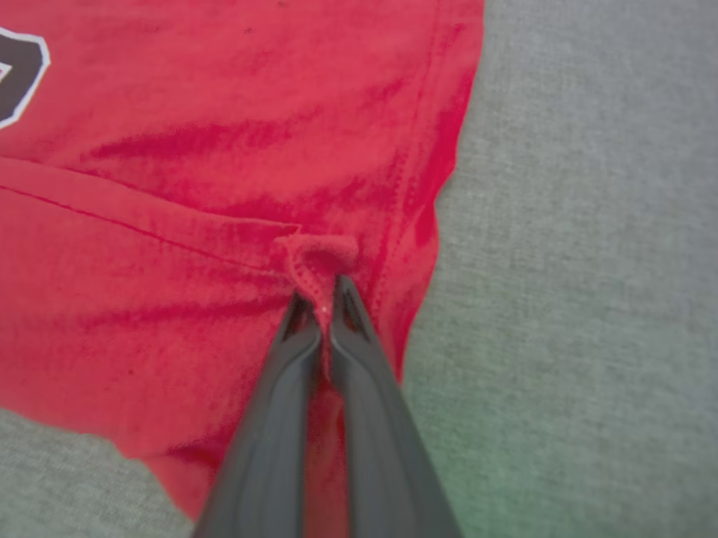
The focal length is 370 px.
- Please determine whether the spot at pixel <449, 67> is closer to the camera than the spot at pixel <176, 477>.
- nope
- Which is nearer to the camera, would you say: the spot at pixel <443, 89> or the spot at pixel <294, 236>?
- the spot at pixel <294, 236>
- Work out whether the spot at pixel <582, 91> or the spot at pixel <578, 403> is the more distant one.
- the spot at pixel <582, 91>
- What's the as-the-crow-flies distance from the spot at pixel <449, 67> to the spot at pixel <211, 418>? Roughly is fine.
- approximately 13 cm
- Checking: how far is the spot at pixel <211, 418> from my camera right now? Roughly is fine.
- approximately 9 cm
